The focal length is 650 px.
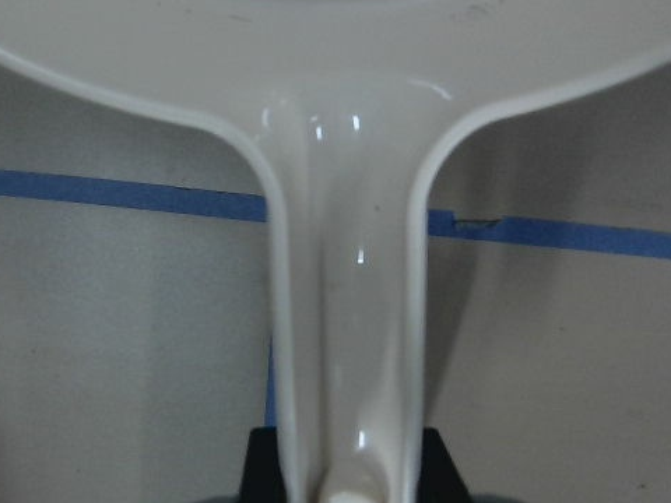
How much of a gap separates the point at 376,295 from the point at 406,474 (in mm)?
41

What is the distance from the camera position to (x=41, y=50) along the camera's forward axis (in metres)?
0.117

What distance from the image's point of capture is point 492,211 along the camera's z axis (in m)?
0.221

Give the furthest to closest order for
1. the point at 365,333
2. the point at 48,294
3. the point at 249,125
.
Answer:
1. the point at 48,294
2. the point at 365,333
3. the point at 249,125

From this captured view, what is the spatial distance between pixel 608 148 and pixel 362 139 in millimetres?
107

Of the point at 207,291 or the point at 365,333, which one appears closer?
the point at 365,333

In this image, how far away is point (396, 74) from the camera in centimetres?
14.7

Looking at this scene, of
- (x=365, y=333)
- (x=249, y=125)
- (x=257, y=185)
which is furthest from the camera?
(x=257, y=185)

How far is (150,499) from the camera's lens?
0.290m

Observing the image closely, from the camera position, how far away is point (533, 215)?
221mm

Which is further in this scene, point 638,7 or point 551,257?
point 551,257

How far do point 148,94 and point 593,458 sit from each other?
23.3cm

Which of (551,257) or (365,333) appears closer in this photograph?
(365,333)

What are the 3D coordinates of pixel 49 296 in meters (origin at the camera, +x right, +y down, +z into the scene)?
(-0.109, 0.017, 0.242)

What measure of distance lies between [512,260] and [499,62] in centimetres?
10.4

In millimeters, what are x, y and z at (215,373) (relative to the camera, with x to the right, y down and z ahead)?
(-47, 49, 256)

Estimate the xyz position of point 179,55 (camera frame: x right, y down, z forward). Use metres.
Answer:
(-0.033, -0.042, 0.137)

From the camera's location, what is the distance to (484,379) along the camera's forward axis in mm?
253

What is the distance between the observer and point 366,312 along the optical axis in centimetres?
15.1

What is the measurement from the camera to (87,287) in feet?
0.785

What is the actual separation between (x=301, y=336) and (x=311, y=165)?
0.130 feet

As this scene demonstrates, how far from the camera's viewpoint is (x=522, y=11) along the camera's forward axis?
0.152 meters

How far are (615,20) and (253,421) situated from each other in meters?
0.198
